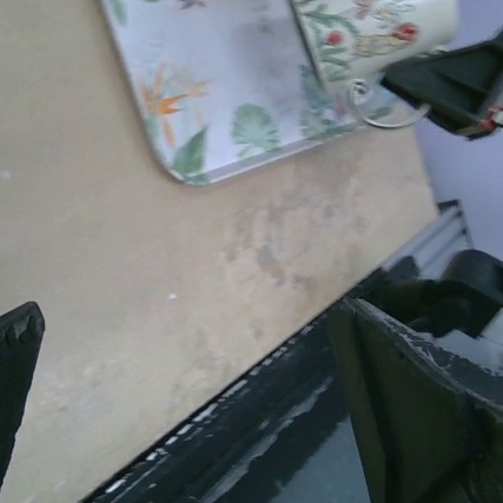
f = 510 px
<question>For alignment with the mug at 370,2, would you move the gripper left or right?</question>
<answer>right</answer>
<question>what's the side-to-side gap from the fingers to the tray at 235,67
Report lengths in mm. Roughly is fine.</question>
<answer>right 20</answer>
<question>What is the forward (approach-axis) distance from the jaw tips to the mug at 370,2, in mm? Roughly is fine. Just the number.</question>
<answer>291</answer>
<question>What is the remaining forward travel for the fingers to reach the tray at 235,67, in mm? Roughly is fine. Just the number.</question>
<answer>385</answer>
